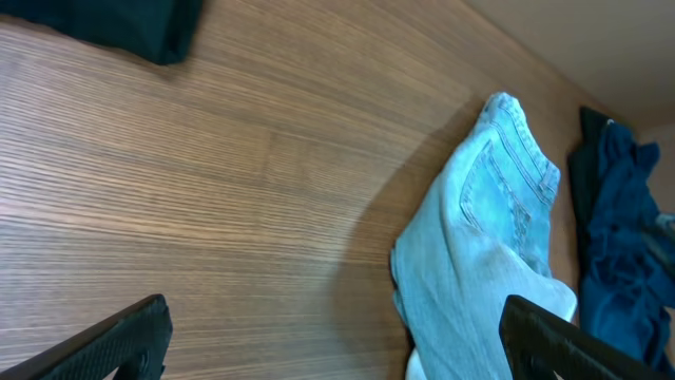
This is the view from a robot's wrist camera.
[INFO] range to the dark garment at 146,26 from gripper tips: 8.6 inches
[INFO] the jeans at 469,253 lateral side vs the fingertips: Right
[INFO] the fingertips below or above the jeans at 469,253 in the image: Below
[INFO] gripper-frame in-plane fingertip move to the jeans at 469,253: Right: 4.4 inches and down: 4.1 inches
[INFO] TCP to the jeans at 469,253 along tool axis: 6.6 inches
